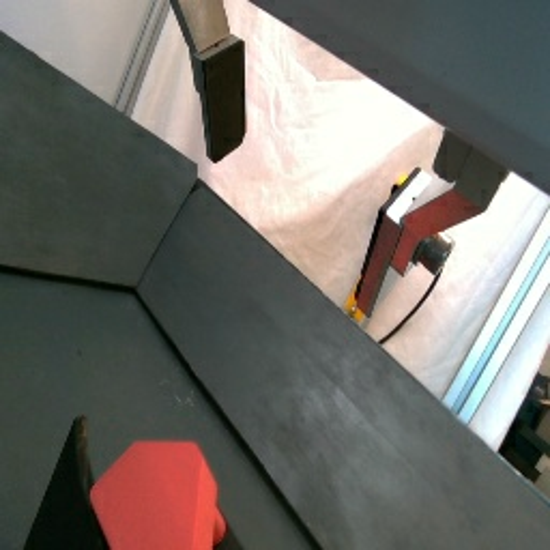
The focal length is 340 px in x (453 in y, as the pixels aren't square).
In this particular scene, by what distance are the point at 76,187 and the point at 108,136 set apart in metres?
0.086

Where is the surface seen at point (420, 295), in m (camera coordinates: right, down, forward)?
(0.241, 0.022, 0.533)

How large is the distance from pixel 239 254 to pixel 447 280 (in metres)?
0.324

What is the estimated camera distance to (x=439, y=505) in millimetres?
350

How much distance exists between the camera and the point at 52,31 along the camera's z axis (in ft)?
2.538

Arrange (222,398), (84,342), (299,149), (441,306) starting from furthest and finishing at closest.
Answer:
(299,149)
(441,306)
(222,398)
(84,342)

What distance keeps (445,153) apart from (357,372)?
0.365 m

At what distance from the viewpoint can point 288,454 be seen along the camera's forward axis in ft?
1.236

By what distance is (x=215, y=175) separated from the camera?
725 mm

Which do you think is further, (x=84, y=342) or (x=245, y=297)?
(x=245, y=297)

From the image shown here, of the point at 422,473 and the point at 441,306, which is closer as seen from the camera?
the point at 422,473

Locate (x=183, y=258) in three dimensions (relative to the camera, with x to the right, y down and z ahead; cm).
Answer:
(-13.5, -2.2, 53.8)

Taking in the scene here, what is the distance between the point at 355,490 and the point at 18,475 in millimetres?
302

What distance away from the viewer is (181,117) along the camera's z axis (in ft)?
2.683

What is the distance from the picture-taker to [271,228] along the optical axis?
633mm

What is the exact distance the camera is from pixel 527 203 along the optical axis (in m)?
0.476

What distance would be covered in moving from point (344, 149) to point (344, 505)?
43.8cm

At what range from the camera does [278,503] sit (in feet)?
1.164

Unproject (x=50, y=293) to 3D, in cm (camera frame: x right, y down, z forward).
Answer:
(-25.4, 1.4, 38.8)

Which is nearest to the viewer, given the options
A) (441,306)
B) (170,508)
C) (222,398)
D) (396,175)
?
(170,508)

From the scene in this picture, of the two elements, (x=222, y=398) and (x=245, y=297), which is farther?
(x=245, y=297)

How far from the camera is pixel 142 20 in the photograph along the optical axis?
0.894 m

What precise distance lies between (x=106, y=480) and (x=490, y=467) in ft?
1.303
